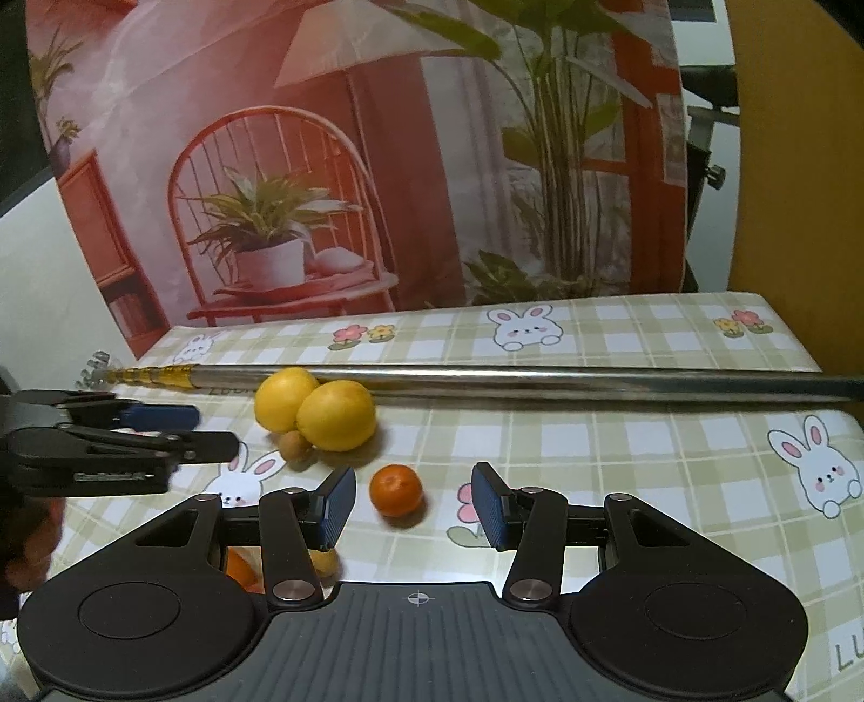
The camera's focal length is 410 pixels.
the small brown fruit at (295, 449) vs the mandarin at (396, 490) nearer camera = The mandarin
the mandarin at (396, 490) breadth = 3.5 cm
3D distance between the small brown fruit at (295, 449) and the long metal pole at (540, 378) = 19.9 cm
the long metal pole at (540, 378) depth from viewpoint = 30.1 cm
